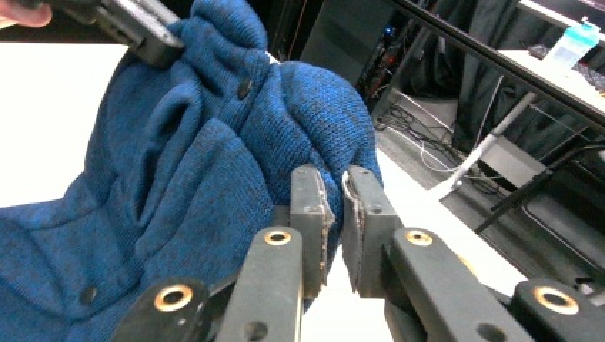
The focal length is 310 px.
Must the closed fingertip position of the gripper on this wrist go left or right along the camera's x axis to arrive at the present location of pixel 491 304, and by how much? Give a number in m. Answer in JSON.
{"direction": "right", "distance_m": 0.022}

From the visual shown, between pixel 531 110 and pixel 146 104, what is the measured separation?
2087 millimetres

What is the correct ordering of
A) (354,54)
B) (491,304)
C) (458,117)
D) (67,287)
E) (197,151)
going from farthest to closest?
(458,117)
(354,54)
(67,287)
(197,151)
(491,304)

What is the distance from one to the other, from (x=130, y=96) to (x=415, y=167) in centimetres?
181.3

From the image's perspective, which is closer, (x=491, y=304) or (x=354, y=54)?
(x=491, y=304)

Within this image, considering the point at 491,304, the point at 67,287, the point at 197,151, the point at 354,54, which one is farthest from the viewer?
the point at 354,54

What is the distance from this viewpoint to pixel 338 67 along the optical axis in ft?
5.66

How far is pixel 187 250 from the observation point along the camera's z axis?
0.13 m

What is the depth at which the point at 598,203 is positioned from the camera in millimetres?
980

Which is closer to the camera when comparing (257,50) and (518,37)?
(257,50)

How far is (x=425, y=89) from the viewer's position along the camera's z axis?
87.10 inches

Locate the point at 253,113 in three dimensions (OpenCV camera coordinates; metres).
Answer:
(-0.020, -0.023, 0.125)

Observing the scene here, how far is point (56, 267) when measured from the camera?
0.661 ft

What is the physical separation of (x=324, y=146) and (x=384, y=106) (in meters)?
2.02

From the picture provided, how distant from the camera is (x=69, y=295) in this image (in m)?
0.19

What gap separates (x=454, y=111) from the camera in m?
2.12

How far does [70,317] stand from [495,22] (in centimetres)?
216.3

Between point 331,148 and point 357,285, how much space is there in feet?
0.14

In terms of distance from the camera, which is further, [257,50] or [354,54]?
[354,54]

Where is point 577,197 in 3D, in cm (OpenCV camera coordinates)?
(89.8, 8.7, 100.5)

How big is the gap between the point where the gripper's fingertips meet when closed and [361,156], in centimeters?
2.0

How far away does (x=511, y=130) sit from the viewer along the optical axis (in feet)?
5.99

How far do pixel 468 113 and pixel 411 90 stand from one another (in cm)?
48.5

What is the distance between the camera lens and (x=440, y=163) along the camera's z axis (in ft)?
6.38

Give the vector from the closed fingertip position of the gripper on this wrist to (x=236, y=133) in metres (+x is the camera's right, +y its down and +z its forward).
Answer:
(-0.036, -0.022, 0.017)

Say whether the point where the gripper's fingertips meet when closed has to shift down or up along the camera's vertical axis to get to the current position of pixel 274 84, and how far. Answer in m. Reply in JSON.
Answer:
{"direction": "up", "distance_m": 0.042}

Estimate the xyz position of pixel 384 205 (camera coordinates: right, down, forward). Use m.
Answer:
(0.021, 0.009, 0.079)
